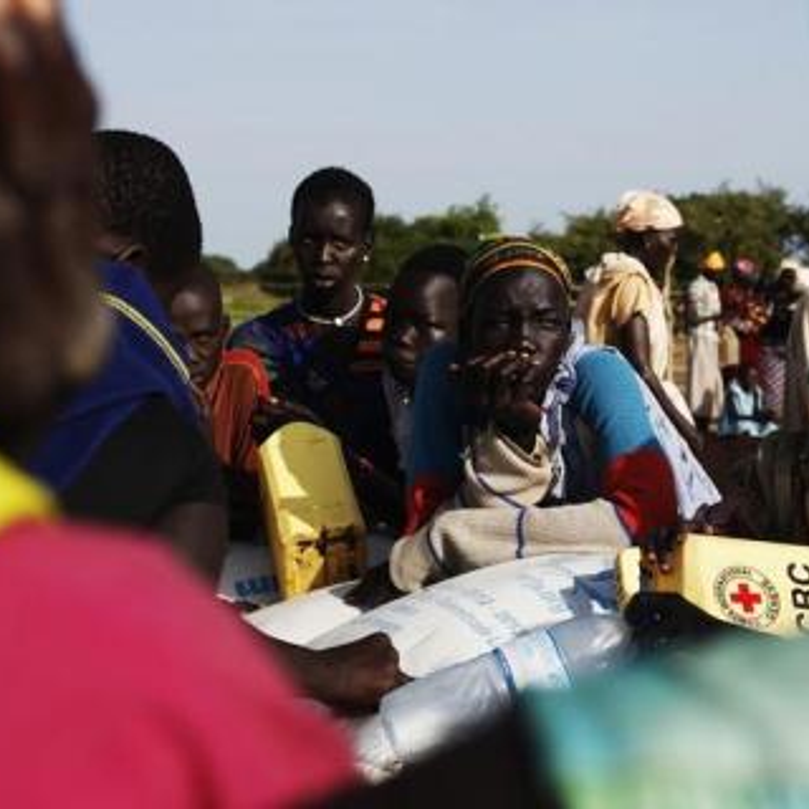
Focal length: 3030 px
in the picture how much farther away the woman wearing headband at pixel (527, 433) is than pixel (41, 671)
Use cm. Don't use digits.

Two hundred thirty-one centimetres

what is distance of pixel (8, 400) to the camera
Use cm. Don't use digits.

Two hundred seventeen centimetres

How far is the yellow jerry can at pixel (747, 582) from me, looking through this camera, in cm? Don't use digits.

Three hundred ninety-seven centimetres

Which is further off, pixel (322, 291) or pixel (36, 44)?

Pixel (322, 291)

